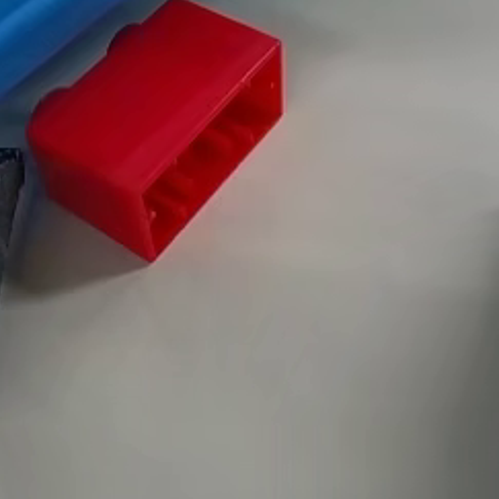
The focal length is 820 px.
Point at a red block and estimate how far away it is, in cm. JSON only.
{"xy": [140, 140], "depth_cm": 10.3}
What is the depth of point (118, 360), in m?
0.101
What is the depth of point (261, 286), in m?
0.105
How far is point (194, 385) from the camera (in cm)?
9.8
